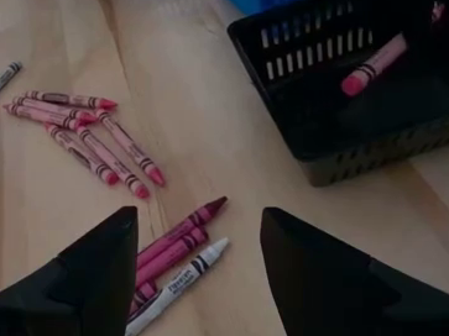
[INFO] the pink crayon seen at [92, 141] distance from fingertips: 19 cm
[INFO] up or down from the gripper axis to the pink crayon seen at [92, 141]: down
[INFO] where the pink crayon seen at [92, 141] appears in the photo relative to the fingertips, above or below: above
